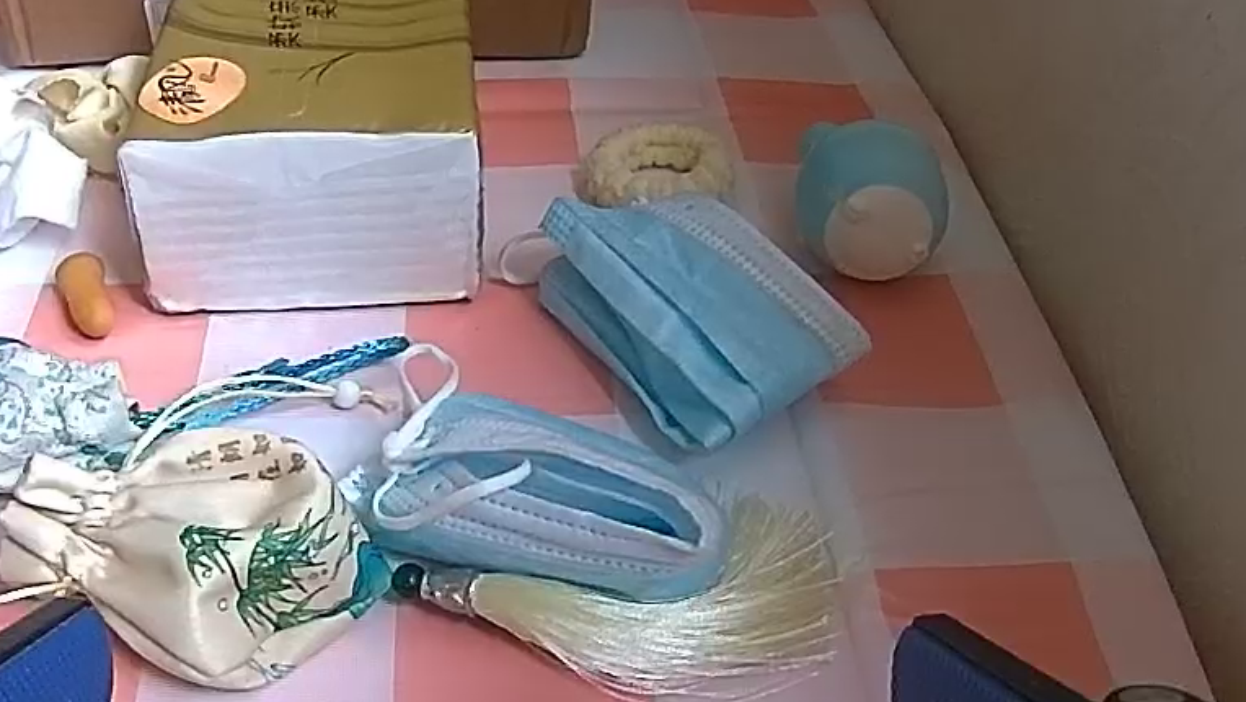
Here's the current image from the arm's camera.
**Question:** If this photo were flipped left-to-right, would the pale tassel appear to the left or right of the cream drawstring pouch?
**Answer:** Left.

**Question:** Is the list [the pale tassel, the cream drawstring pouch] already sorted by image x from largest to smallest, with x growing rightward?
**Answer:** Yes.

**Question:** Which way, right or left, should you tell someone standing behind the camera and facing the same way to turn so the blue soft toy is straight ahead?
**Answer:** Right.

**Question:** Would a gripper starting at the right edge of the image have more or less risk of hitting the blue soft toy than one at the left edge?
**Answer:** More.

